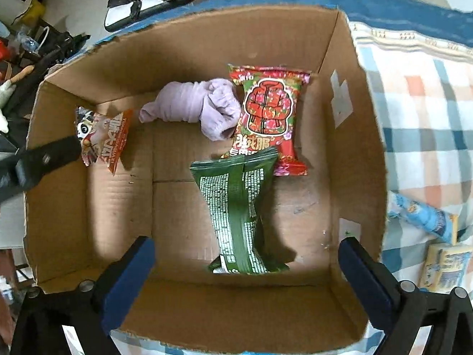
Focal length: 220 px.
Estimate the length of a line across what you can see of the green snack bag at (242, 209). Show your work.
Real span: about 10.6 cm
Opposite edges: (233, 156), (255, 275)
Span in the image = sqrt((255 - 233)^2 + (275 - 156)^2) = 121 px
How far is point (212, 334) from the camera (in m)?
0.132
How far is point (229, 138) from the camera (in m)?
0.212
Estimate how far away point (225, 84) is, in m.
0.203
